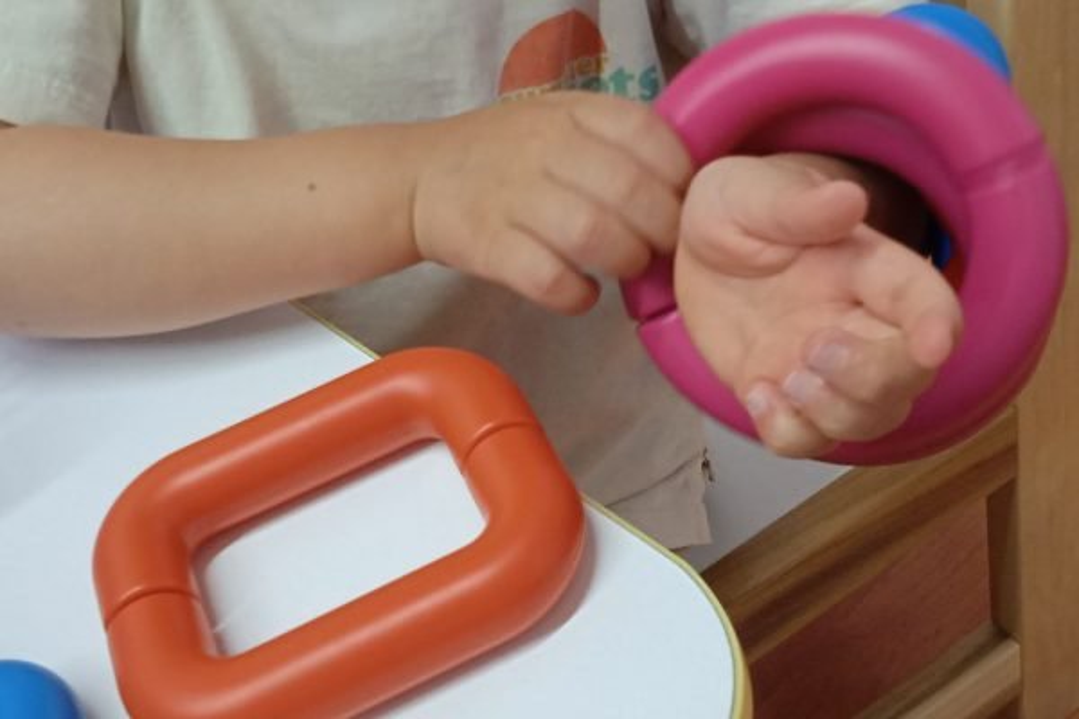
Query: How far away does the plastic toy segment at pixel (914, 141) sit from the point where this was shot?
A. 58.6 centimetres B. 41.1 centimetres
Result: A
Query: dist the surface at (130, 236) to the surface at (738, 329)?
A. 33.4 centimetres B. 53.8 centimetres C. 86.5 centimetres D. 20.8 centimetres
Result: D
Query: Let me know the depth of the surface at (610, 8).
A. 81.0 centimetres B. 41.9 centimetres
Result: A
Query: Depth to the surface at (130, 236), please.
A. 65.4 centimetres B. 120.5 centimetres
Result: A
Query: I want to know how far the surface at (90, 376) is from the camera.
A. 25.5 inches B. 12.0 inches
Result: A
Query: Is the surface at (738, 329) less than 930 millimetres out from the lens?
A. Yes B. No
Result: A
